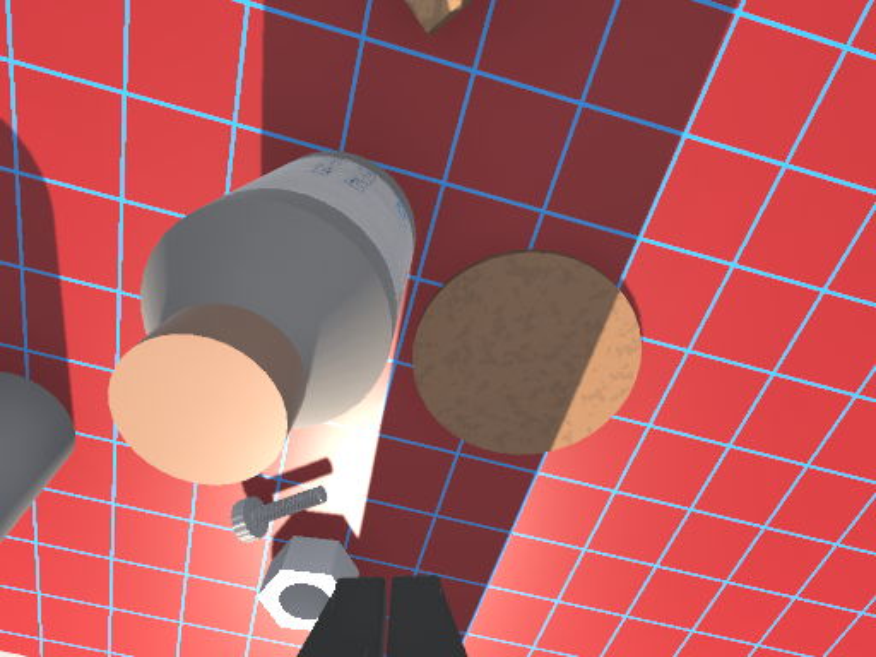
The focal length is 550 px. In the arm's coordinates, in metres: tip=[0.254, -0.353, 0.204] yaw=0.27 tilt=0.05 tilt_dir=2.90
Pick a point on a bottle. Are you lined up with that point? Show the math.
Bottle: at (264, 317)
Going straight down, the gripper lands at: (423, 321)
Offset right in the image ≈ -0.023 m
Offset up in the image ≈ 0.046 m
Image right, in the arm's axes = (cos(yaw), sin(yaw)) = (cos(0.27), sin(0.27)) = (0.964, 0.267)
Image up, in the arm's axes = (-sin(yaw), cos(yaw)) = (-0.267, 0.964)
Move = offset right × image right + offset up × image up = -0.023 × (0.964, 0.267) + 0.046 × (-0.267, 0.964) = (-0.034, 0.038) m
Target = tip + move = (0.254, -0.353) + (-0.034, 0.038) = (0.220, -0.315) m
Length of the move = √((-0.034)² + 0.038²) = 0.051 m
Lined up (within 0.02 m)? 0.051 ≥ 0.02, so no
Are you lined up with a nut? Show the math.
Nut: at (303, 567)
Going straight down, the gripper lands at: (423, 321)
Offset right in the image ≈ -0.057 m
Offset up in the image ≈ -0.116 m
Image right, in the arm's axes = (cos(yaw), sin(yaw)) = (cos(0.27), sin(0.27)) = (0.964, 0.267)
Image up, in the arm's axes = (-sin(yaw), cos(yaw)) = (-0.267, 0.964)
Move = offset right × image right + offset up × image up = -0.057 × (0.964, 0.267) + (-0.116) × (-0.267, 0.964) = (-0.024, -0.127) m
Target = tip + move = (0.254, -0.353) + (-0.024, -0.127) = (0.230, -0.480) m
Length of the move = √((-0.024)² + (-0.127)²) = 0.129 m
Lined up (within 0.02 m)? 0.129 ≥ 0.02, so no
